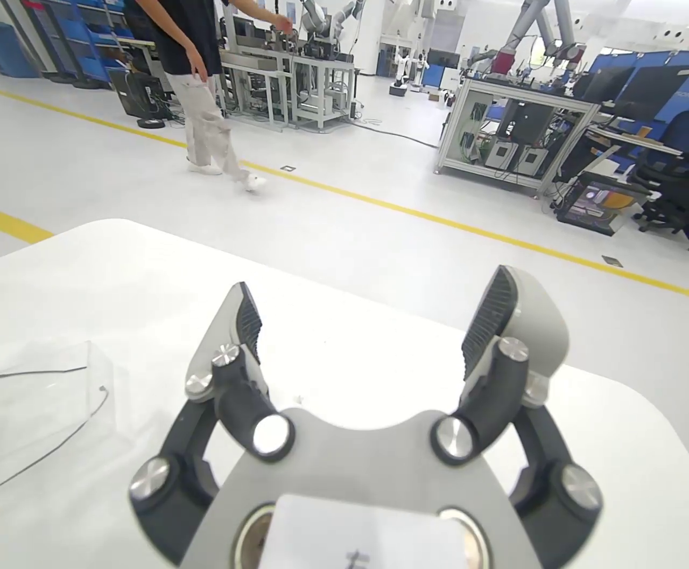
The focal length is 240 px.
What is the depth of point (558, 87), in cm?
239.3
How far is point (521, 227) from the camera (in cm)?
220.8
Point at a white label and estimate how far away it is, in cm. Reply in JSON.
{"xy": [312, 532], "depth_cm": 4.3}
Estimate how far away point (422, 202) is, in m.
2.32
